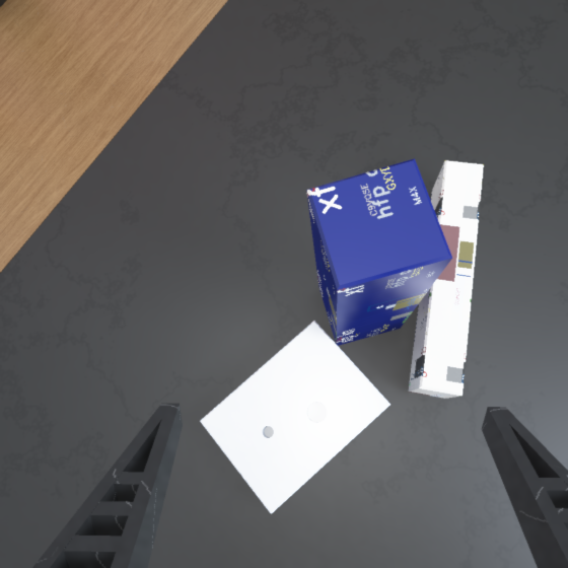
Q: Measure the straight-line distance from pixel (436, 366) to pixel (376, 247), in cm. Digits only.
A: 8
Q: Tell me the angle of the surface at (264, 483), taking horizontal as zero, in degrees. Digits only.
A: 0
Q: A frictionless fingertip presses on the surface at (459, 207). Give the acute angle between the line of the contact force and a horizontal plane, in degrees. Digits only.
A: 90
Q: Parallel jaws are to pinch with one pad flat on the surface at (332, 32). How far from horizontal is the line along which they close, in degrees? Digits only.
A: 90
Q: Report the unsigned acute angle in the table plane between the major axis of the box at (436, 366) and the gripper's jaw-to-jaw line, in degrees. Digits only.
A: 80
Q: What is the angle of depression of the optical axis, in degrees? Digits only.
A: 74
